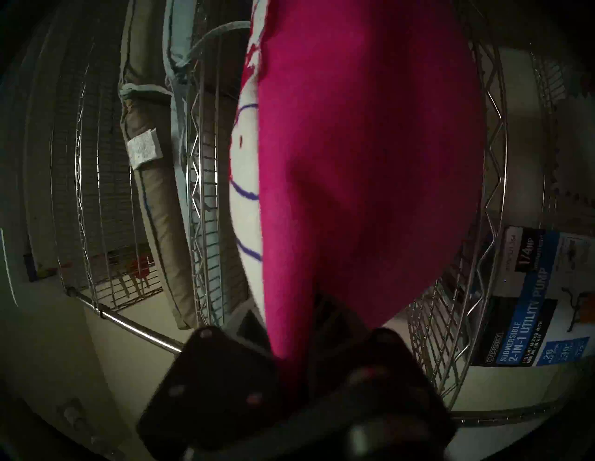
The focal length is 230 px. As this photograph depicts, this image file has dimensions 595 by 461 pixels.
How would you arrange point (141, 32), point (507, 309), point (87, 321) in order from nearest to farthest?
point (507, 309)
point (141, 32)
point (87, 321)

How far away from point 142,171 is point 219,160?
6.16 inches

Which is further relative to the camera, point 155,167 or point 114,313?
point 114,313

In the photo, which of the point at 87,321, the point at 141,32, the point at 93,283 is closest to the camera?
the point at 141,32

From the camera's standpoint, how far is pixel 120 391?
5.120 feet

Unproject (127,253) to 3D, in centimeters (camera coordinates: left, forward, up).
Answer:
(66.1, 81.8, -9.8)

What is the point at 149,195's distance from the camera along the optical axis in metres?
0.394

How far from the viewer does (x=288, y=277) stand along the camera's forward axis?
0.075m

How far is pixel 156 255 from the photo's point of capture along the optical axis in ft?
1.404

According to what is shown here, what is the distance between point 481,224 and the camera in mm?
205

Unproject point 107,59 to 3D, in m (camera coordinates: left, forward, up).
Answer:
(0.634, 0.573, 0.568)

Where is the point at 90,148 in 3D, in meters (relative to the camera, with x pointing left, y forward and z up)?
(0.670, 0.617, 0.261)

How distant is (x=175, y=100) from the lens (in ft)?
0.908

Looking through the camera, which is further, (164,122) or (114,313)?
(114,313)

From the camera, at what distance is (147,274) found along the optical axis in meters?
0.913

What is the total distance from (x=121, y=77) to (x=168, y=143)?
181 mm

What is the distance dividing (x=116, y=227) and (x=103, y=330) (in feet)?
4.396

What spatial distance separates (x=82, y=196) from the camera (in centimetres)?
43.6

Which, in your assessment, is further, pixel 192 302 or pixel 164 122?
pixel 192 302

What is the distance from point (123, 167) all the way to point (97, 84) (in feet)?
0.990

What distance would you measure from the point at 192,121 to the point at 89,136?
62.5cm

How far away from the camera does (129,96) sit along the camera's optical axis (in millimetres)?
358

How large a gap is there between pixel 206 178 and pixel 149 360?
153.5 cm
